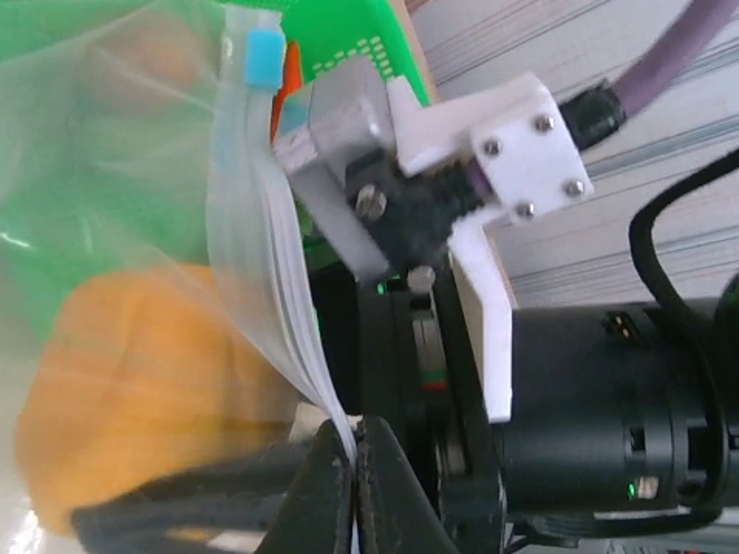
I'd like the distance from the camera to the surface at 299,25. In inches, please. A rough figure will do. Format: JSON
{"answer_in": 20}
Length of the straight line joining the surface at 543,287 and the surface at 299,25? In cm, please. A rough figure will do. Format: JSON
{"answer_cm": 48}
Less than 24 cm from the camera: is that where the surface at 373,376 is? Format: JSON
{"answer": true}
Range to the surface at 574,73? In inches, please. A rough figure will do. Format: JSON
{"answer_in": 28}
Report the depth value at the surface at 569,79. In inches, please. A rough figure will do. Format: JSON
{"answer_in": 28}
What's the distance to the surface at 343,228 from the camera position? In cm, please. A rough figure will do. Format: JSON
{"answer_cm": 12}
